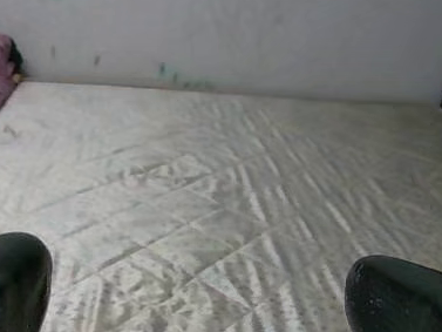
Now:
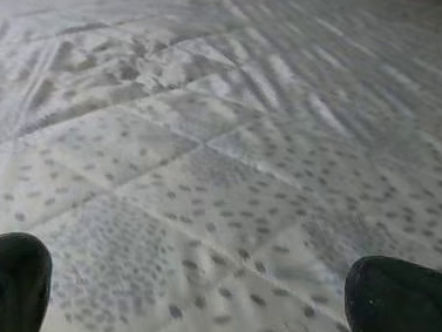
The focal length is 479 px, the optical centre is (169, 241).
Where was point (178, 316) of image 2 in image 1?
out of view
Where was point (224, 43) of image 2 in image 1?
[242, 267]
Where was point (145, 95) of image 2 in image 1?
out of view
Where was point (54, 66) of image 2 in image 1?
[98, 328]
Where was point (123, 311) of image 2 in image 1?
out of view
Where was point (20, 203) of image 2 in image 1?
out of view
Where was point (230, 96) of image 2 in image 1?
out of view
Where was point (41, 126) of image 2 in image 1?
out of view
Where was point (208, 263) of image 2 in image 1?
out of view
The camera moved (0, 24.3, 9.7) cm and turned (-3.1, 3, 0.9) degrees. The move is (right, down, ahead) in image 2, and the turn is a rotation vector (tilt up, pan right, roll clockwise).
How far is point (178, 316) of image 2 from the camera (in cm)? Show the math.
Match in image 1: out of view, so can't triangulate
Estimated depth ≈ 22.2 cm
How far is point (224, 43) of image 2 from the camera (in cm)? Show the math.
Match in image 1: (242, 267)
Lens distortion: small
With the camera's turn undone = (242, 267) rotated by (3.1, -3, -0.9) degrees = (217, 240)
Disparity in y = 240 - 43 = 197 px
Pixels from centre = 240 - 241 = -1 px
Depth = (focal length * move down - pixels from centre * move ahead) / disparity = (479 * 24.3 - (-1) * 9.7) / 197 = (11639.7 - (-9.7)) / 197 = 11649.4 / 197 = 59.1 cm
